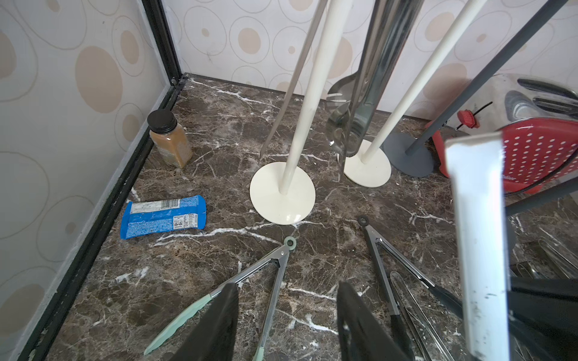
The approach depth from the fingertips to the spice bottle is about 278 millimeters.
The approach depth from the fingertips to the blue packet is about 228 millimeters.
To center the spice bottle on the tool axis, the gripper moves 202 millimeters to the left and 1 millimeter up.
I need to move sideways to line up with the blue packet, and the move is 204 millimeters to the left.
